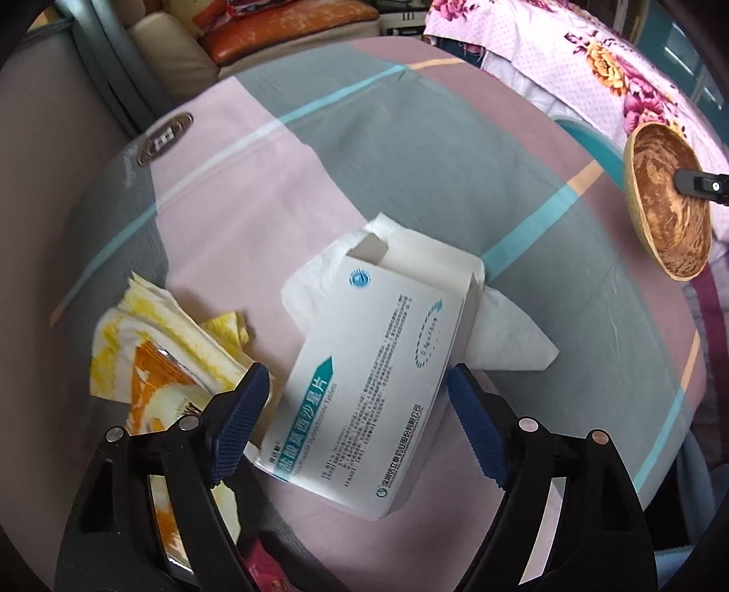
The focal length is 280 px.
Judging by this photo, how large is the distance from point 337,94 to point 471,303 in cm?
22.1

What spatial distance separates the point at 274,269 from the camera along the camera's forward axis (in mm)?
157

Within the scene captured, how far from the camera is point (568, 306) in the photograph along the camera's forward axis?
135 mm

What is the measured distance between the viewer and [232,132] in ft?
0.686

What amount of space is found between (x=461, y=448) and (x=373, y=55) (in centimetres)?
38.4

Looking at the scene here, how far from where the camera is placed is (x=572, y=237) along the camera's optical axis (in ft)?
0.490

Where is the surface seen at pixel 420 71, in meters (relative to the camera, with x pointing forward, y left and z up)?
(0.220, -0.068, 0.239)

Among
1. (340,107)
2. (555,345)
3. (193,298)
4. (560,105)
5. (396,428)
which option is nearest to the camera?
(396,428)

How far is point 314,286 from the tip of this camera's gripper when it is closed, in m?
0.050

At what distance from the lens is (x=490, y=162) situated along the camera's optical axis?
0.564ft

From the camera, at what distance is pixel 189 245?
0.551 ft

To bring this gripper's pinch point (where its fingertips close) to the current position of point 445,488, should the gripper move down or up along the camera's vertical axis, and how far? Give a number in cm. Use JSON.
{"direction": "down", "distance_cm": 6.1}

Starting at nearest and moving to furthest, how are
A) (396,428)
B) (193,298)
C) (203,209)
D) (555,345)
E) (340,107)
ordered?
1. (396,428)
2. (555,345)
3. (193,298)
4. (203,209)
5. (340,107)

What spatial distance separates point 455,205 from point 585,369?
5.19 inches

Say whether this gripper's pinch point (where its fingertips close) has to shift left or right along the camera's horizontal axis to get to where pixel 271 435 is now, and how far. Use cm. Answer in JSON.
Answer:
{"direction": "left", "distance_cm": 3.6}

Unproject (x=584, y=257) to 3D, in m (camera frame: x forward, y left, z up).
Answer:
(0.144, -0.156, 0.027)

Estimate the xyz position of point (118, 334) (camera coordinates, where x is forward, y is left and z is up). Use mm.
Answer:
(129, 151, -24)

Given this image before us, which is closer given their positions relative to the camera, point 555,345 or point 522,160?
point 555,345

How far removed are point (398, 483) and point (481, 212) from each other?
0.514ft

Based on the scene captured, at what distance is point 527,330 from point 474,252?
5.4cm

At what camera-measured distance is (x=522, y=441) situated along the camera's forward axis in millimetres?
63

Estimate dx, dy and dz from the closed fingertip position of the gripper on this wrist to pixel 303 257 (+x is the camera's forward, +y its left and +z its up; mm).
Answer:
(28, 30, 57)

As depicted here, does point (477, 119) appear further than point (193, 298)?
Yes

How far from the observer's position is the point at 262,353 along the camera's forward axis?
5.57 inches

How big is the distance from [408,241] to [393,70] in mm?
218

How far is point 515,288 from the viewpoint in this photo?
142 millimetres
